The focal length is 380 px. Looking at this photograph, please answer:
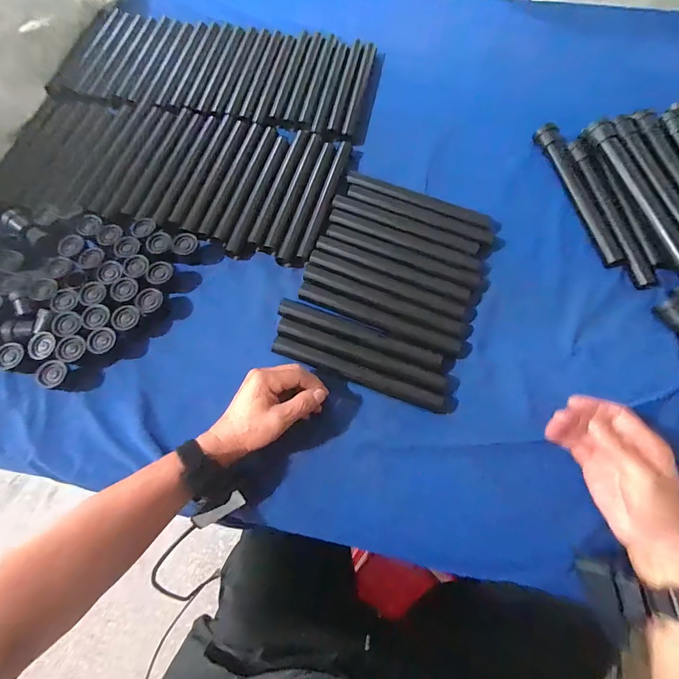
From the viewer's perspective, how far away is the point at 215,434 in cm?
40.6

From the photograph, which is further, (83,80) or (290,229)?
(83,80)

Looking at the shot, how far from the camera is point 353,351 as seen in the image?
48.6 cm

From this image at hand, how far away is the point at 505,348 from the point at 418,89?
498 mm

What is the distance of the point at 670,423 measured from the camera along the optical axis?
17.66 inches

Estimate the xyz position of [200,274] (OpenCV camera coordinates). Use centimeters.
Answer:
(-19.9, -9.3, 54.0)

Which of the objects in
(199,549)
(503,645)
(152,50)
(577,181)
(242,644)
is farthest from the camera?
(199,549)

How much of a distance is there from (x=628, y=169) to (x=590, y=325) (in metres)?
0.25

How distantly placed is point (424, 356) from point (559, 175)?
38.2 centimetres

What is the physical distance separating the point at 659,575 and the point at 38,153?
3.217 ft

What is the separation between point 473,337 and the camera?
50.2 centimetres

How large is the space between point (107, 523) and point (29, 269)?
411mm

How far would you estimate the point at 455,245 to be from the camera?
1.770 feet

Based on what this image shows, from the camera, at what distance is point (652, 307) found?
19.74 inches

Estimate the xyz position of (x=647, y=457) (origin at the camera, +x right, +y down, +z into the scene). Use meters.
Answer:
(0.291, 0.111, 0.354)

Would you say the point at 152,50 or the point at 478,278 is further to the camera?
the point at 152,50

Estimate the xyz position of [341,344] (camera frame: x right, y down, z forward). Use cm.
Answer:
(0.2, 0.7, 48.7)

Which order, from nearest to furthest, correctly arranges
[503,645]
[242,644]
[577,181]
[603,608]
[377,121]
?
[603,608]
[242,644]
[503,645]
[577,181]
[377,121]

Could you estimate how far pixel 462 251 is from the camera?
21.02 inches

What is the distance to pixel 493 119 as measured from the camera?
64.7 cm

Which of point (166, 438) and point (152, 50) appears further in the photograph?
point (152, 50)

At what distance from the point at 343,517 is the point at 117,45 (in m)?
0.93

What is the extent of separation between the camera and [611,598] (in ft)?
1.14
